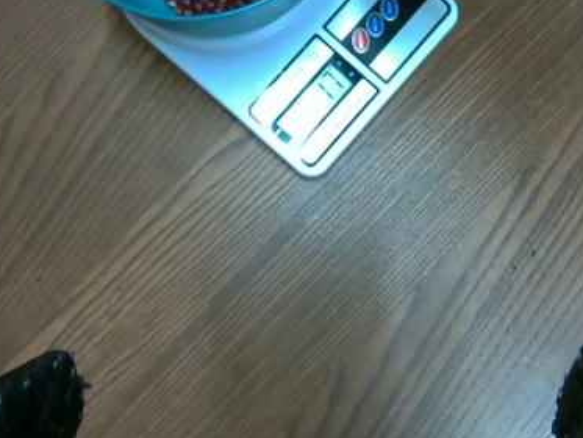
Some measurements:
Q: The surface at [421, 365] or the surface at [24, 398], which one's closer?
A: the surface at [24, 398]
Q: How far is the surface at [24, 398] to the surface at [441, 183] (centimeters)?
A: approx. 28.8 cm
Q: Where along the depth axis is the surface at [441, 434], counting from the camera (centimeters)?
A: approx. 31.9 cm
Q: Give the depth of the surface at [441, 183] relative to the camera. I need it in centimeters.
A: approx. 32.8 cm
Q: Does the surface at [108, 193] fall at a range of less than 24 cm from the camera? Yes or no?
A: no
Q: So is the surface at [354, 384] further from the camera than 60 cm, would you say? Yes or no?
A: no
